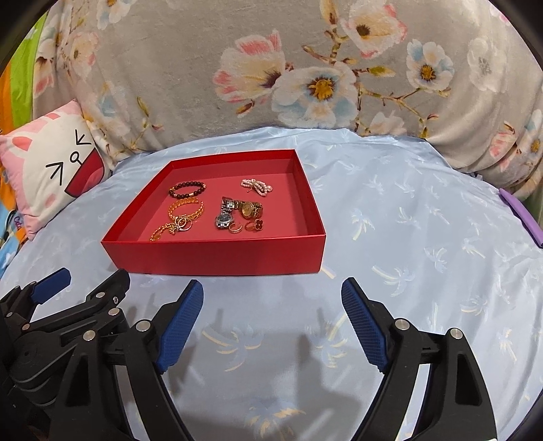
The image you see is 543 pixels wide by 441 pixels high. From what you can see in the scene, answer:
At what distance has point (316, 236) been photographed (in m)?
0.177

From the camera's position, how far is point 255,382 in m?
0.125

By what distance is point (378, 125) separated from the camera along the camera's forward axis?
484 millimetres

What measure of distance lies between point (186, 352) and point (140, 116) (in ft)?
1.983

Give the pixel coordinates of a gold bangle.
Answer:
[186, 208]

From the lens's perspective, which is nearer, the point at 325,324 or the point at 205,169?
the point at 325,324

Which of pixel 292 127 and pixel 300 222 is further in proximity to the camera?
pixel 292 127

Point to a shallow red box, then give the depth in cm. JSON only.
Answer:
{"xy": [217, 254], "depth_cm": 18.7}

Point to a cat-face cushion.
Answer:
[44,163]

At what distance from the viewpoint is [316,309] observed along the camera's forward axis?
175 mm

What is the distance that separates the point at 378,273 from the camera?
0.201m

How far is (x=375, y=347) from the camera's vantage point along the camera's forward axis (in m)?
0.068

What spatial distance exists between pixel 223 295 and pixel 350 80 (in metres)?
0.529

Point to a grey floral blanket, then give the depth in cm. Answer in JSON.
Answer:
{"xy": [305, 68], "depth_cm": 38.4}

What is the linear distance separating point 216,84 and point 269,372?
559 millimetres

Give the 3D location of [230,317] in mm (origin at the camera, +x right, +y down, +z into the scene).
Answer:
(-38, 79, 171)

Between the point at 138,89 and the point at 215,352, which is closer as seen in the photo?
the point at 215,352

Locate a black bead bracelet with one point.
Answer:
(187,189)

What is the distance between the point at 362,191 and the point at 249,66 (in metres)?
0.384

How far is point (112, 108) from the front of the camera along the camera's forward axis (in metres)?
0.407

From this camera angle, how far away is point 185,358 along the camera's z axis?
137 millimetres

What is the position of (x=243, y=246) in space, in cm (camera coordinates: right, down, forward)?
(-2.6, 1.6, 18.1)
